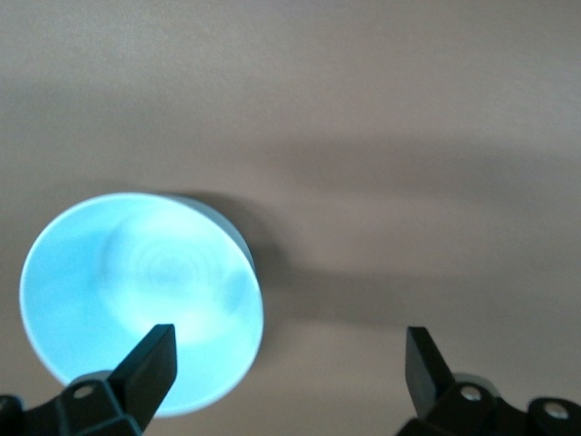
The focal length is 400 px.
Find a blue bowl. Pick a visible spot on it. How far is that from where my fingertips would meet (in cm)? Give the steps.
Where the fingertips would meet: pixel (295, 335), depth ~ 16.4 cm
Blue bowl: pixel (124, 264), depth ~ 22.7 cm
Forward = object depth - fingertip depth = 22.7 - 16.4 = 6.3 cm
Right of the fingertips ~ -10.3 cm
Down from the fingertips ~ -1.8 cm
Total distance = sqrt(forward**2 + right**2 + down**2) = sqrt(6.3**2 + (-10.3)**2 + (-1.8)**2) = 12.2 cm
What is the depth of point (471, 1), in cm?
20.3
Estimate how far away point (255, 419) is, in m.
0.256
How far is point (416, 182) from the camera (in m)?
0.223
